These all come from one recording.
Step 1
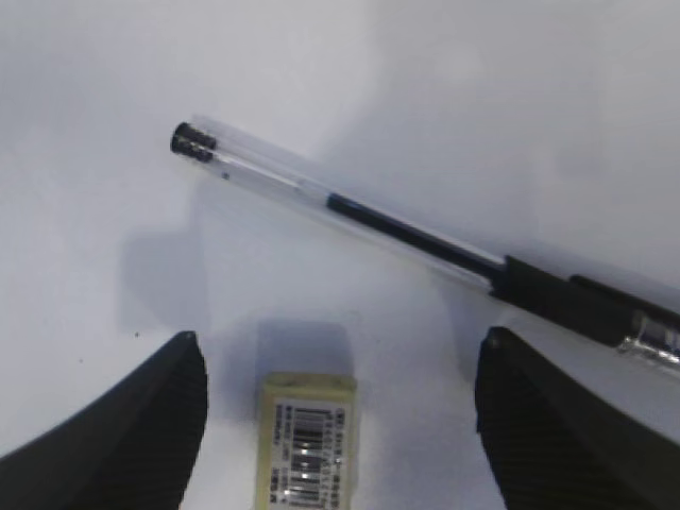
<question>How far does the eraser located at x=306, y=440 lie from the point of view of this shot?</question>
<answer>Approximately 11.8 cm.</answer>
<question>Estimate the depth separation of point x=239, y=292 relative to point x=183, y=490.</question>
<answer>2.6 cm farther.</answer>
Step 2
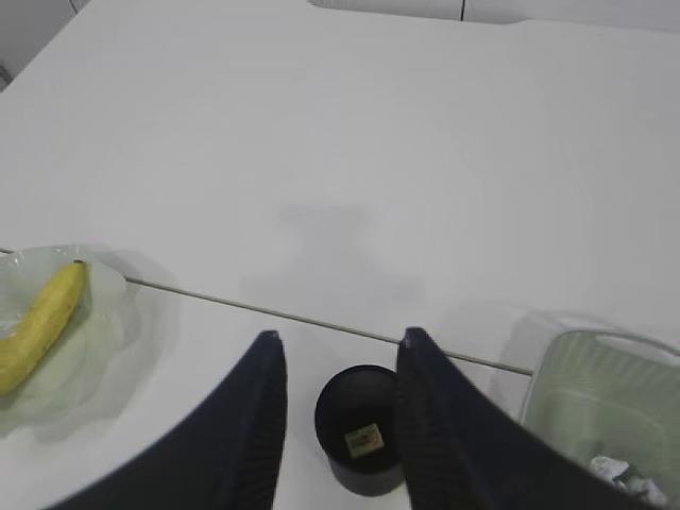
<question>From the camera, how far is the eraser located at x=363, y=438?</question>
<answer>Around 47.7 cm.</answer>
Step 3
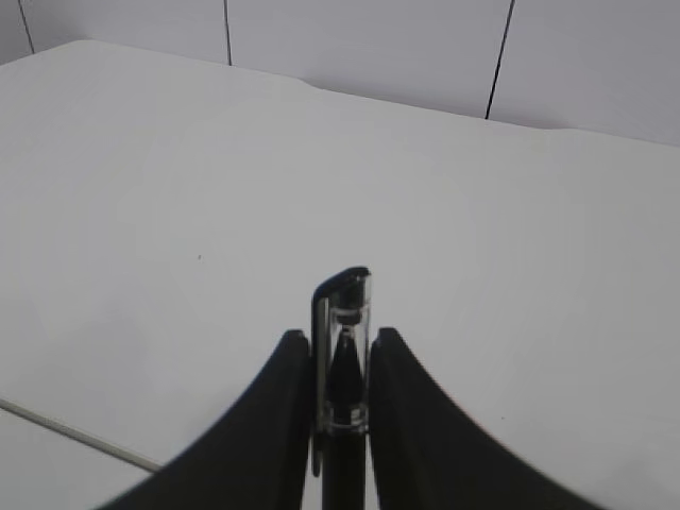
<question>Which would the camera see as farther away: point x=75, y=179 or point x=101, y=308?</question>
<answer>Point x=75, y=179 is further away.</answer>
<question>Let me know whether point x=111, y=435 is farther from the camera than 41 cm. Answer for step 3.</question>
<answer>no</answer>
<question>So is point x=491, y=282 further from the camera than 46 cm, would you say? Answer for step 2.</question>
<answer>yes</answer>
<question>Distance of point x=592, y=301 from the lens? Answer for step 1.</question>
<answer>I'd estimate 11.8 cm.</answer>
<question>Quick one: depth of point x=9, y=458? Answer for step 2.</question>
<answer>It's roughly 51.4 cm from the lens.</answer>
